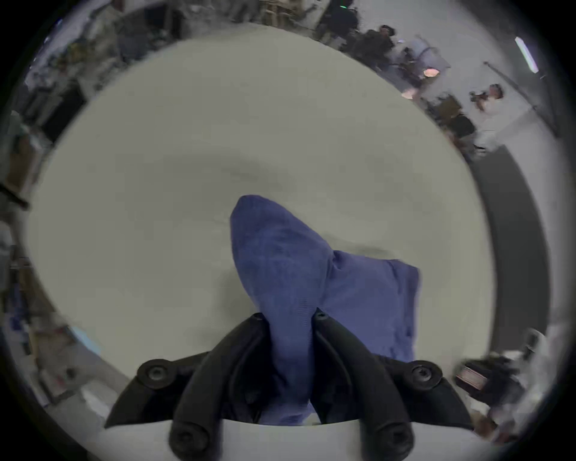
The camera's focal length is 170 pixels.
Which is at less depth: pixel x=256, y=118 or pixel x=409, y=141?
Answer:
Pixel x=256, y=118 is closer.
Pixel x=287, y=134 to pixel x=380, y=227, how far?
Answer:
Roughly 22.8 centimetres.
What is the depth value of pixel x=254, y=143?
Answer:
The depth is 24.5 centimetres.
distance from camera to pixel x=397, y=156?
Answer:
Roughly 35.1 centimetres from the viewpoint.
